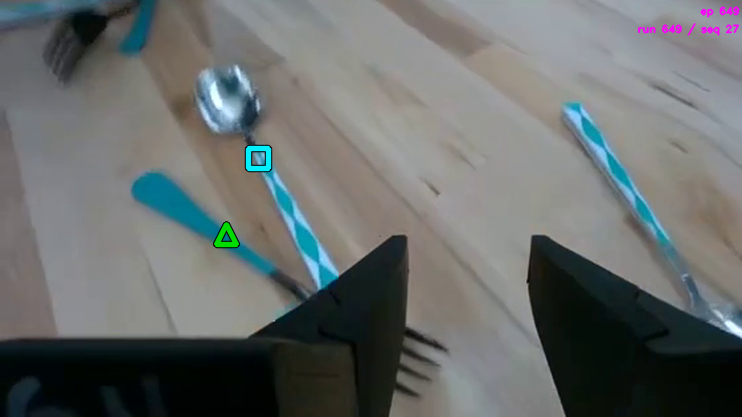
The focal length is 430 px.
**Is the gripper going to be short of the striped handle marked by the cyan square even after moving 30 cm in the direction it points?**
Nope

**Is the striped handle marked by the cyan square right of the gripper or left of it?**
Left

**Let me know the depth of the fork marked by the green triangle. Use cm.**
21.7 cm

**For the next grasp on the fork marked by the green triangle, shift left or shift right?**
Left

